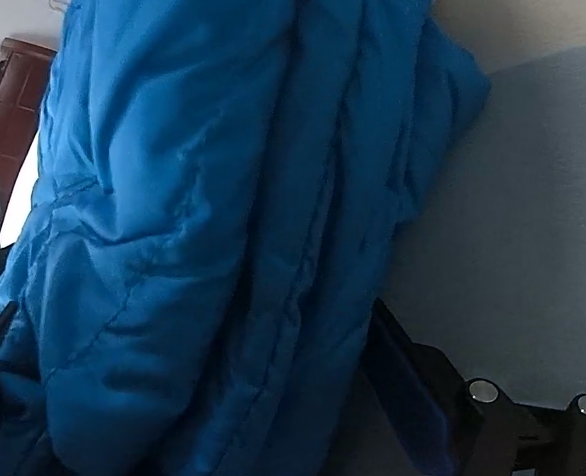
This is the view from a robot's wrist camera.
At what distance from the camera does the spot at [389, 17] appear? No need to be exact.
About 79 mm.
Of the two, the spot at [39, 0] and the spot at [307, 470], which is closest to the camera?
The spot at [307, 470].
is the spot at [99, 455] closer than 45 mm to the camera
No.
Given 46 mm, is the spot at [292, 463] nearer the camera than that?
No.
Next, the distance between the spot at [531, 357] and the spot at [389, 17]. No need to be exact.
About 76 mm.
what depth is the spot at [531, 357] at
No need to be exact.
About 79 mm.
